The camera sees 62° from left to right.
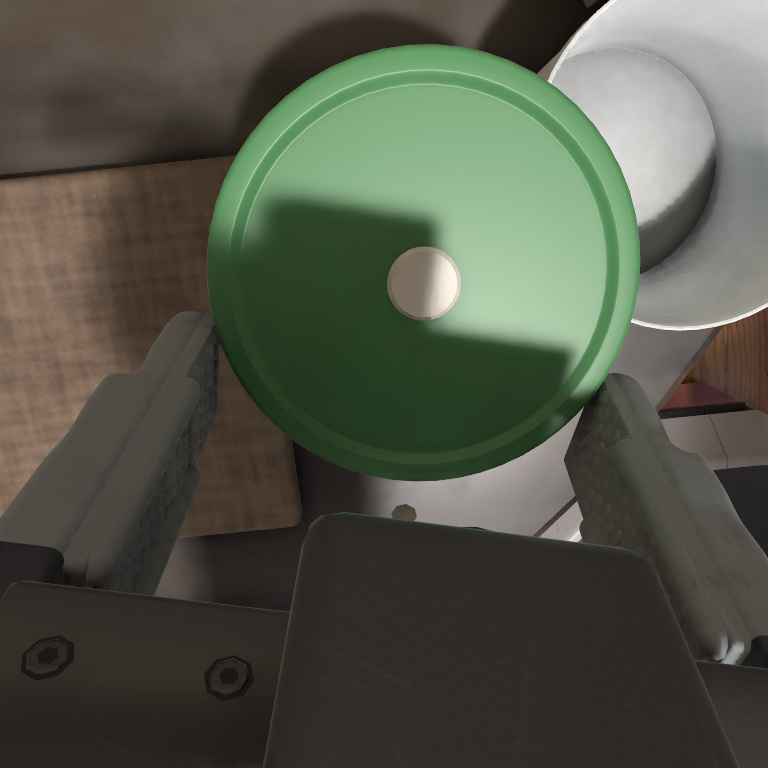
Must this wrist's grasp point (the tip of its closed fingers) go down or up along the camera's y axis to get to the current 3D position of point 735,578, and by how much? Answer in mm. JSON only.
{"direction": "down", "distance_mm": 28}

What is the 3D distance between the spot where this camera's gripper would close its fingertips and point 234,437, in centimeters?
10.4

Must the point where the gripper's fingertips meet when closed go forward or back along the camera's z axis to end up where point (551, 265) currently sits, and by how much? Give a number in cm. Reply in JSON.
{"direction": "back", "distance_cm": 1.8}

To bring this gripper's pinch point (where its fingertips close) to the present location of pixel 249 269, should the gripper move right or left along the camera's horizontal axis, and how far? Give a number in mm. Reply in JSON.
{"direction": "left", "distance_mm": 34}

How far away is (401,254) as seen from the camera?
13.8cm

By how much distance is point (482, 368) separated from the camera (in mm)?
146

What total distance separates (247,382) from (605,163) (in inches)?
3.53

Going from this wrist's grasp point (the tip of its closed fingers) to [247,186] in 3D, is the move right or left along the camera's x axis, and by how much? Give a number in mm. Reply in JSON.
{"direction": "left", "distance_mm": 33}

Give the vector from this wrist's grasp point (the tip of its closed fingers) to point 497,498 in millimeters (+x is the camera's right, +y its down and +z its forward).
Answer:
(42, 45, 105)

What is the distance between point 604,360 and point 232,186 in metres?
0.089

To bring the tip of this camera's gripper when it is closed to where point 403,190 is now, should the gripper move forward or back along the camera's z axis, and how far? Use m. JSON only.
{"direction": "back", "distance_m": 0.023}

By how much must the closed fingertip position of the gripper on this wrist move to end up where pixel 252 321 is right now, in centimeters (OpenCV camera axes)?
(-3.4, -1.6, -1.6)

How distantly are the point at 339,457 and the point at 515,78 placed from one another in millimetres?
89

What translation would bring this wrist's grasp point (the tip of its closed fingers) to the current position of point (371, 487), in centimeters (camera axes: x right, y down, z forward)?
(-1.0, 4.0, 10.3)

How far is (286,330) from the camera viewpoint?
0.143 m

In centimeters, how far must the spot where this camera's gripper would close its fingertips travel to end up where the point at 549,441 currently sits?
11.9

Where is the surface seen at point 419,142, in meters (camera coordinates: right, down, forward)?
(0.007, -0.050, 0.132)

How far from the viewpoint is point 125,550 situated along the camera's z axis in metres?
0.092

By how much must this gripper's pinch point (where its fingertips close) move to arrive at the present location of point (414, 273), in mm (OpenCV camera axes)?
(2, -26, -20)

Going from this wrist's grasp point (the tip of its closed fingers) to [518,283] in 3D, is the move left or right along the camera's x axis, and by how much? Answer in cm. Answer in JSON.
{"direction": "right", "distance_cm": 2.5}
